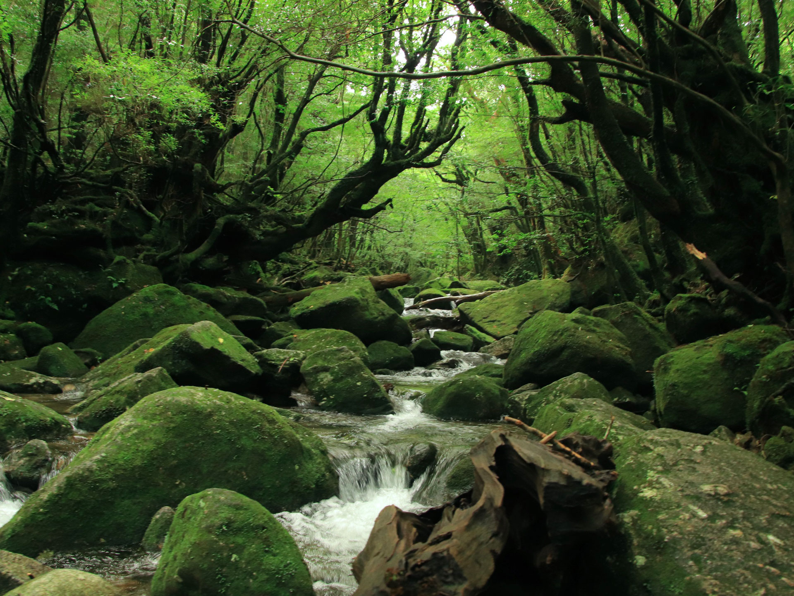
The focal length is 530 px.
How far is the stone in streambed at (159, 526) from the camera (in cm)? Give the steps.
Opposite edges: (166, 506), (149, 551)
Actual span ≈ 34.2 cm
Span in the image = √((166 - 149)² + (551 - 506)²) = 48 px
Depth = focal length · actual span / span in the image = 530 · 34.2 / 48 = 377.6 cm
